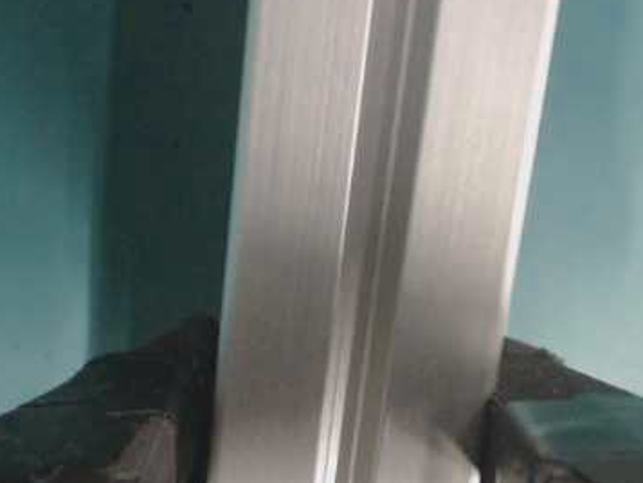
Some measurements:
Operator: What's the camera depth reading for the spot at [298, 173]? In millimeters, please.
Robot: 116 millimeters.
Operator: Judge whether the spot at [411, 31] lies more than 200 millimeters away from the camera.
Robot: No.
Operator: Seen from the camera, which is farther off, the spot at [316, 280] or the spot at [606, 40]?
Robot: The spot at [606, 40].
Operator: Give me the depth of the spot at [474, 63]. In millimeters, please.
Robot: 113 millimeters.
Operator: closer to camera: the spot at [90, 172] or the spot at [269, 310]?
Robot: The spot at [269, 310].
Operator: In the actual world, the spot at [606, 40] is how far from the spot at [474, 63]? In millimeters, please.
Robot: 55 millimeters.
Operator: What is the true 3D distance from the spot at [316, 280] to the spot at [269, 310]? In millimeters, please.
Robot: 6 millimeters.
